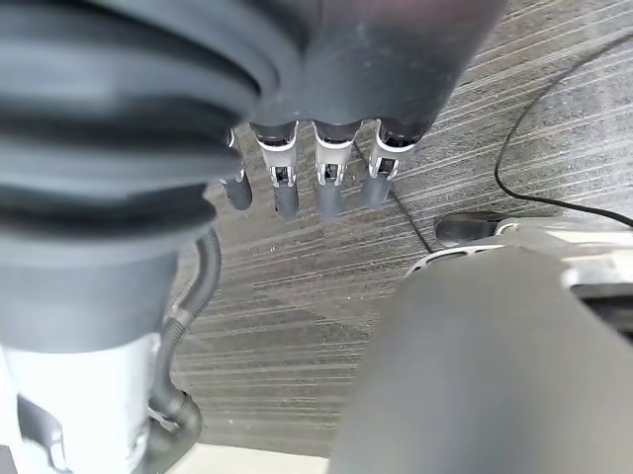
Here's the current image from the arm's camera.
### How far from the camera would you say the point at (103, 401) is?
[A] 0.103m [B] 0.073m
[B]

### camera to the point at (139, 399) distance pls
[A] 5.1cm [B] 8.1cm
[B]

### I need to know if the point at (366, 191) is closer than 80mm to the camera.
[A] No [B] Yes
[A]

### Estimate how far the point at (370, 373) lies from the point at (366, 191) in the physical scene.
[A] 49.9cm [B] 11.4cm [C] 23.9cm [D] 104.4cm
[B]

